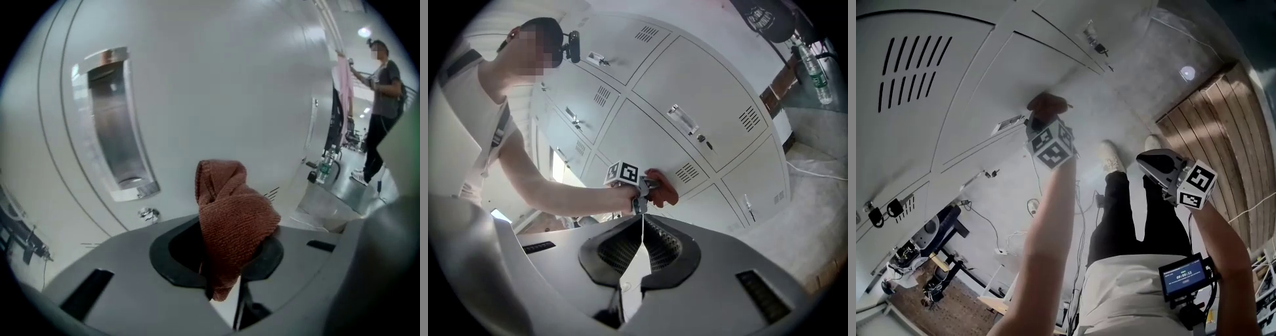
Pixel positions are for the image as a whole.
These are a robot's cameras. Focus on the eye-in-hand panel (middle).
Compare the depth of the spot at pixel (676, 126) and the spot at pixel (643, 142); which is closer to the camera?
spot at pixel (676, 126)
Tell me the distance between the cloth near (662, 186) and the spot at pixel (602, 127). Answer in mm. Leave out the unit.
310
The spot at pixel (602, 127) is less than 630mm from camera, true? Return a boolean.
true
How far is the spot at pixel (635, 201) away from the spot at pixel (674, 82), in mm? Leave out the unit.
341
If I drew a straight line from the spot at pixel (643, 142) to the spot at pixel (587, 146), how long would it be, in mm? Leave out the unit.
265
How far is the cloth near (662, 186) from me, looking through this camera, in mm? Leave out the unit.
341
